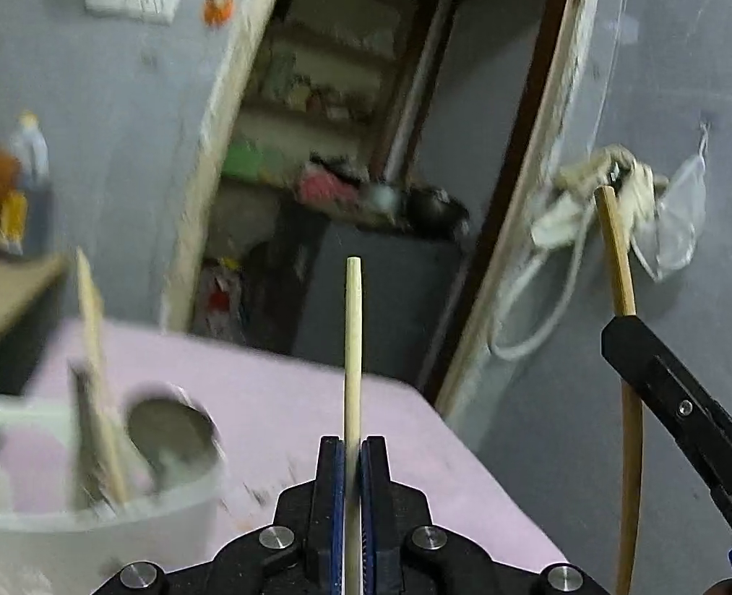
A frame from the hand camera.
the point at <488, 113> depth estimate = 147.2 centimeters
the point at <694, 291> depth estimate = 67.9 centimeters
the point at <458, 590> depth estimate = 6.0 centimeters
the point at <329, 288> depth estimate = 128.6 centimeters
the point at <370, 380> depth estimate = 60.0 centimeters
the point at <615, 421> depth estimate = 79.4 centimeters
